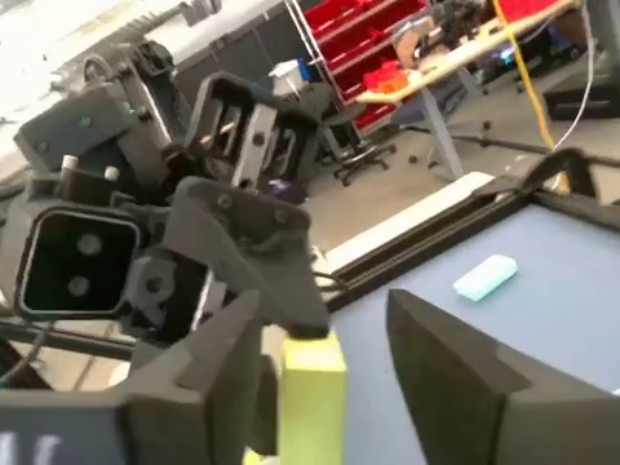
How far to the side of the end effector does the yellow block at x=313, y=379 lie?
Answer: 3 mm left
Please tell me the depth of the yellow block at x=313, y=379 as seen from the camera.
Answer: about 100 mm
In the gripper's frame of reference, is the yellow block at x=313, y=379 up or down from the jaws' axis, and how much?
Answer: 12 mm down
